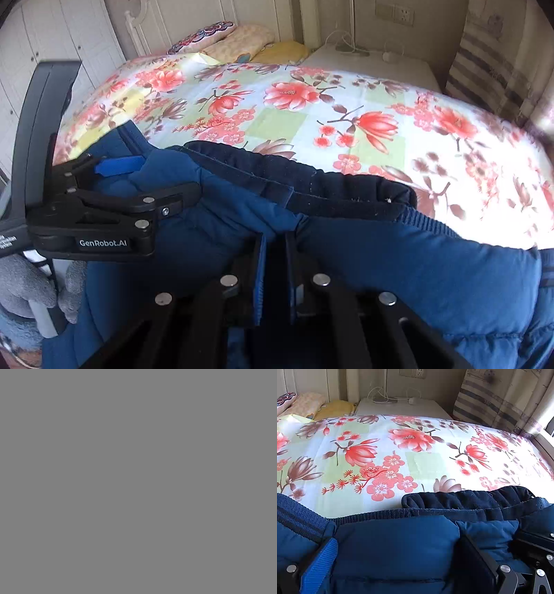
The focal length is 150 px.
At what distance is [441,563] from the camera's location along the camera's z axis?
0.087m

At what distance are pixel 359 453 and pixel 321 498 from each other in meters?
0.088

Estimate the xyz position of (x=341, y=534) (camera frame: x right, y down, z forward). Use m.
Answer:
(-0.057, 0.040, 0.097)

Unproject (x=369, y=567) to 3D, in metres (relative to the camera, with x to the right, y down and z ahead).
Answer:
(-0.029, 0.055, 0.079)

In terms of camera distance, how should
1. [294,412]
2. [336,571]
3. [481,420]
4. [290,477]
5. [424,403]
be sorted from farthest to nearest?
[424,403] > [481,420] > [294,412] > [290,477] > [336,571]

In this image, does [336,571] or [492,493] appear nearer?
[336,571]

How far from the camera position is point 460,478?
19.6 centimetres

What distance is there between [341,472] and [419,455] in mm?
112

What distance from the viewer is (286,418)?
22.3 cm

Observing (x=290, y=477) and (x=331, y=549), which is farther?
(x=290, y=477)

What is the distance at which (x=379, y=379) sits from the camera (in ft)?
2.475

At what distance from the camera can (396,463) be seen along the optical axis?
196mm

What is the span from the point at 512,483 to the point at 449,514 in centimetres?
16.3

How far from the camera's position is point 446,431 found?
28.1cm

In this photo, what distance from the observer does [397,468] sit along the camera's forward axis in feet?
0.621

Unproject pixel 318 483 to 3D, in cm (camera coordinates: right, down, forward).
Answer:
(-12.0, 0.0, 15.2)

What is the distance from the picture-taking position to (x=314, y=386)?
62.2 centimetres

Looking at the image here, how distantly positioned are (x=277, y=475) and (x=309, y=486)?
0.256ft

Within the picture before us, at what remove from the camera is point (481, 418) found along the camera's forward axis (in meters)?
0.705

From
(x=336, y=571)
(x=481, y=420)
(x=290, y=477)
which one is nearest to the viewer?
(x=336, y=571)

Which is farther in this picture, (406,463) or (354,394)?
(354,394)

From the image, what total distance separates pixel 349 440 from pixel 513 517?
0.835 feet

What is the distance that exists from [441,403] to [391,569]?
3.705ft
